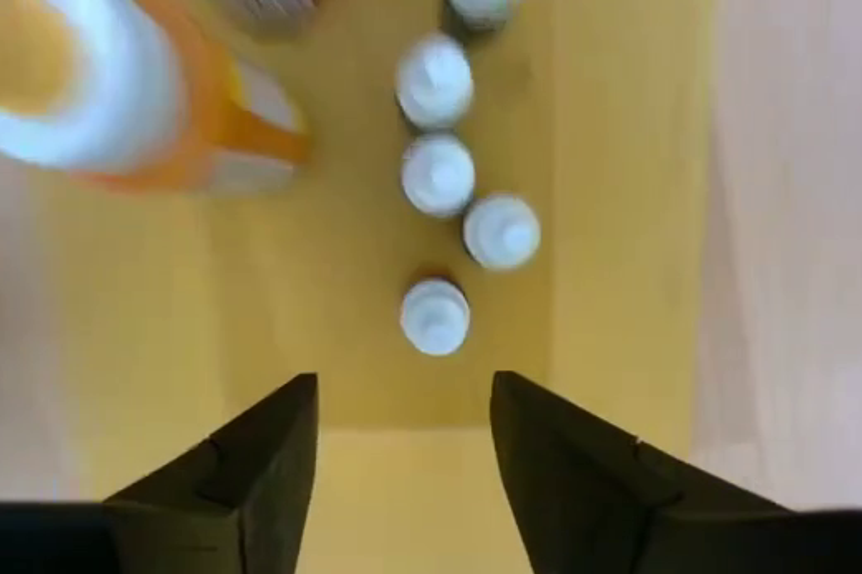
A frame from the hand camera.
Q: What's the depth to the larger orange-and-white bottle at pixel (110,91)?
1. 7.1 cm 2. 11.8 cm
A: 1
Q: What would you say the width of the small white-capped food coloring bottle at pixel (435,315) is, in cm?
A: 1.9 cm
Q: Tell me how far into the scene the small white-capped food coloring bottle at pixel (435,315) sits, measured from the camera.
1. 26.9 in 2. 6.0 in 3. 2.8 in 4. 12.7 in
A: 2
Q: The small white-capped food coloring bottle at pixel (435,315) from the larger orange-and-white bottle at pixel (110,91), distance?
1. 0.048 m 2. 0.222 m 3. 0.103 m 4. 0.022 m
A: 3
